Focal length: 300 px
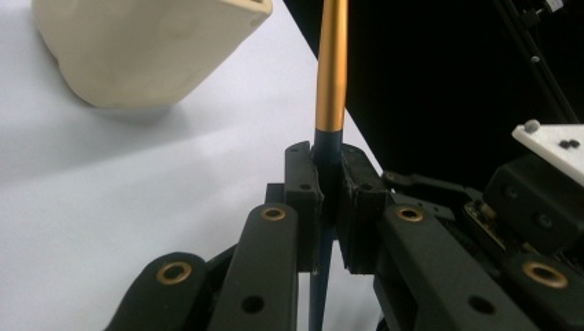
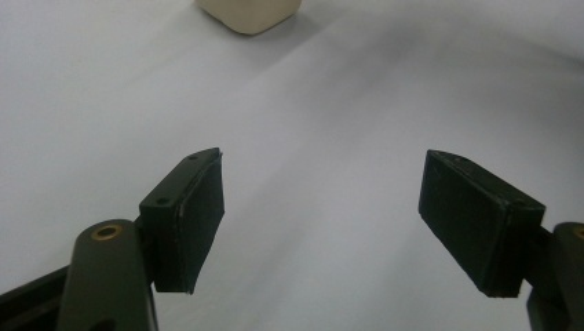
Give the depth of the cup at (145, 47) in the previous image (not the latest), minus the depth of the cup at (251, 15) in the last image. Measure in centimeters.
-9.0 cm

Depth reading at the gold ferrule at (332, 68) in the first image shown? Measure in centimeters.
Around 8.6 cm

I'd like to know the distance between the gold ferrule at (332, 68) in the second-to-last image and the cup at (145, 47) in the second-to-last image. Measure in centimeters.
Around 10.5 cm

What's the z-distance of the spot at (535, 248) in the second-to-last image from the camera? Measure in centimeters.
Around 14.6 cm

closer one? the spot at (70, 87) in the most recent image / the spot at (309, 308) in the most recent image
The spot at (309, 308) in the most recent image

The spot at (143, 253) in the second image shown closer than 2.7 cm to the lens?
Nope

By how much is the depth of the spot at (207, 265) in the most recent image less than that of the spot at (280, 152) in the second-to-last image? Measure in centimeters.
15.4 cm

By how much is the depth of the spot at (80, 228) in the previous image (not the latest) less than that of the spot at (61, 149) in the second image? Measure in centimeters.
3.0 cm

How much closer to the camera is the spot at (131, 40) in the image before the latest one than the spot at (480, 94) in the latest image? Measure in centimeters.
12.6 cm

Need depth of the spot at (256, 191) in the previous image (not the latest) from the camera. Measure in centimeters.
Around 26.6 cm

